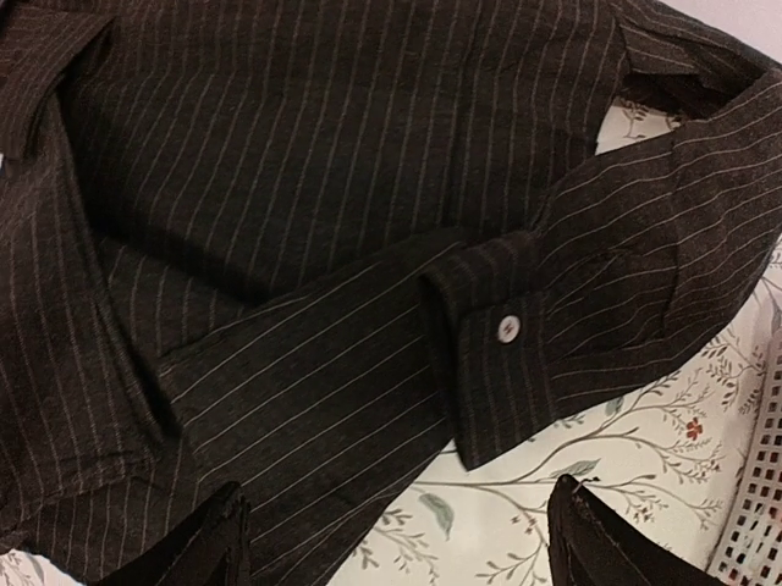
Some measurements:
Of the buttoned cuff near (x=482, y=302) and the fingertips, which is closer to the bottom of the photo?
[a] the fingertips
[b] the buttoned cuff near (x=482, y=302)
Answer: a
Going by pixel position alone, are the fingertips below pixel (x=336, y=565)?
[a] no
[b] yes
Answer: a
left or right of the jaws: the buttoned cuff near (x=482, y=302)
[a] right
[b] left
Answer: a
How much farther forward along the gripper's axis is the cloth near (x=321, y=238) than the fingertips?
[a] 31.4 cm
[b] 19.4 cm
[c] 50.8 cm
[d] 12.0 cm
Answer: d
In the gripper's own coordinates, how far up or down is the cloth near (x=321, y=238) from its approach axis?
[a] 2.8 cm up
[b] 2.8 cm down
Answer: a
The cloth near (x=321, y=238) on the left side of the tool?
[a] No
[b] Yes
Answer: b
